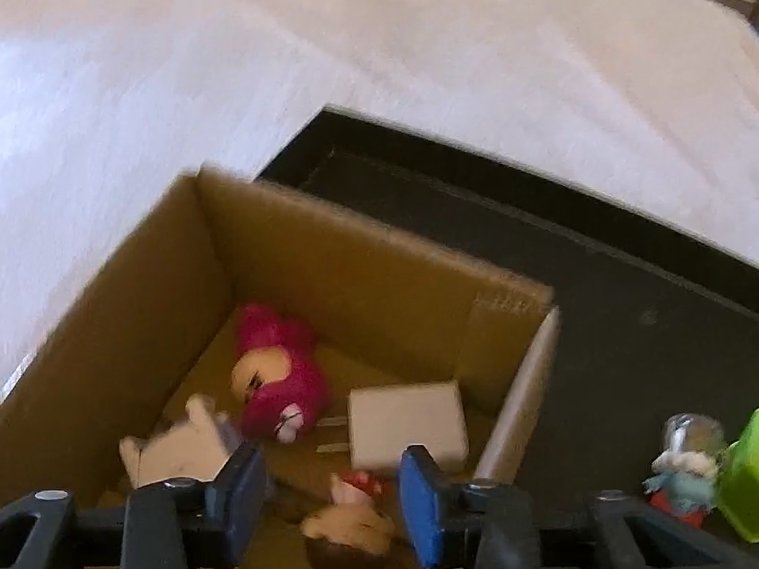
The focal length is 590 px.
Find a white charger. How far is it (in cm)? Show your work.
Location: (405, 422)
Edge pixels: (349, 433), (464, 425)
Size in the image = sqrt((464 - 349)^2 + (433 - 425)^2) = 115 px
Real size ≈ 4.6 cm
Distance = focal length * real size / size in the image = 590 * 4.6 / 115 = 23.6 cm
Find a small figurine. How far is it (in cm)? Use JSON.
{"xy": [685, 466], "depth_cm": 21.4}
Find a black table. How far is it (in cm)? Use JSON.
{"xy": [713, 330], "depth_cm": 26.3}
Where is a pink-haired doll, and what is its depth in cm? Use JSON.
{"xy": [276, 383], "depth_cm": 23.1}
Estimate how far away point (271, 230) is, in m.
0.23
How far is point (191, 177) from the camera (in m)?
0.22
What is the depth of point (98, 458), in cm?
23.2
